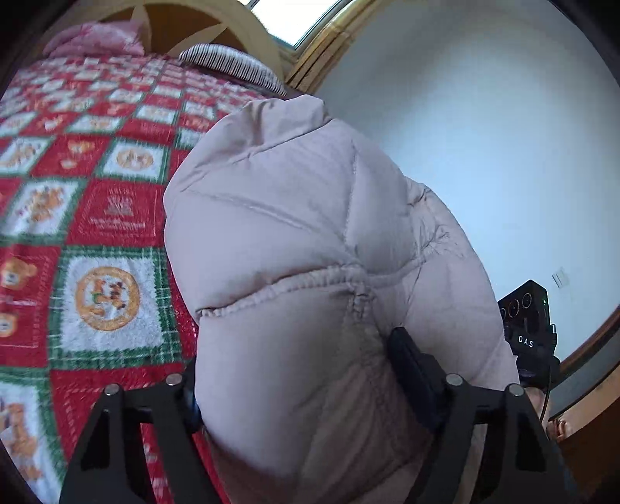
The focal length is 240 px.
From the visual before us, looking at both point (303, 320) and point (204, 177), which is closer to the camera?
point (303, 320)

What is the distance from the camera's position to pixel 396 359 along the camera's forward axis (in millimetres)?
91

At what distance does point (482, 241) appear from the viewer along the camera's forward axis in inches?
38.82

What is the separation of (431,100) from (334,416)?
1.638m

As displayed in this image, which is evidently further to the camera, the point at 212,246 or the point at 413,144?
the point at 413,144

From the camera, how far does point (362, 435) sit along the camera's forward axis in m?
0.067

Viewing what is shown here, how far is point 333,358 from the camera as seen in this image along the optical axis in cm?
7.9

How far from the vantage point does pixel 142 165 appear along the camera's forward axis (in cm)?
21.0

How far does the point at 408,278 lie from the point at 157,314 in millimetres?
155

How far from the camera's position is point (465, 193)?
3.370ft

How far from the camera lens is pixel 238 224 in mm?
96

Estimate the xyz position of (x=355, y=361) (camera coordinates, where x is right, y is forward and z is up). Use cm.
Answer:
(1.6, 8.2, -3.6)

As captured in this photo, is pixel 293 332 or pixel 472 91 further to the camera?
pixel 472 91

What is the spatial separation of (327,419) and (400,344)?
4.4 centimetres

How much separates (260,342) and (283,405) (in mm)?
22

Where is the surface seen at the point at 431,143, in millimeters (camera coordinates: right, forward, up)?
(697, 1139, 709)

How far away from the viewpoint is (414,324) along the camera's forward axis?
4.58 inches
